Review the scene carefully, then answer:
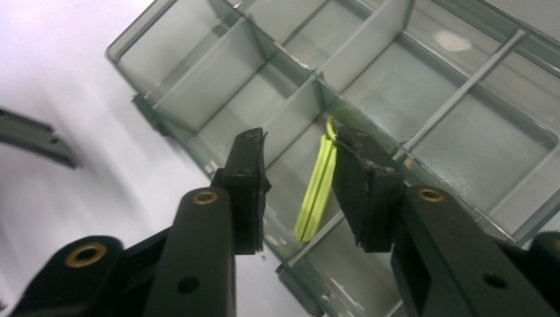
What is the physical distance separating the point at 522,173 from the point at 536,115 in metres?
0.030

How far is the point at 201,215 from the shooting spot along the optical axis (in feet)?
0.215

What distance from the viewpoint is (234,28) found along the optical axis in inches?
5.50

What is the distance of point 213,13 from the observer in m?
0.196

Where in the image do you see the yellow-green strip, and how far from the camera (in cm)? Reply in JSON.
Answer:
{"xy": [317, 192], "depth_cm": 14.5}

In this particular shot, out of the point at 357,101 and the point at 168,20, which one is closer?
the point at 357,101

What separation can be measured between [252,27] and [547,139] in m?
0.152

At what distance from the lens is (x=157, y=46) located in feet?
0.661

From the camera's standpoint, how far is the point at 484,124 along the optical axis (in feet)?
0.473

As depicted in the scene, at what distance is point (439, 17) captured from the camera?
160 millimetres

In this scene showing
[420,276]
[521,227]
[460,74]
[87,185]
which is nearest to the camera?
[420,276]

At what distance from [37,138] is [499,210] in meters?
0.220

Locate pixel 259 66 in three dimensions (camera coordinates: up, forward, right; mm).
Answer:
(56, 177, -12)

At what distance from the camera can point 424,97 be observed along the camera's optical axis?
0.154 m

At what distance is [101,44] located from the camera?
217mm

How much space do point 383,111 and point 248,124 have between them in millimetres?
77

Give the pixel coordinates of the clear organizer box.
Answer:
(462, 152)

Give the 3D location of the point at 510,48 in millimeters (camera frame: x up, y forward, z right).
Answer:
(50, 129, 104)

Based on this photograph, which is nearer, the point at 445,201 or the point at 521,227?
the point at 445,201
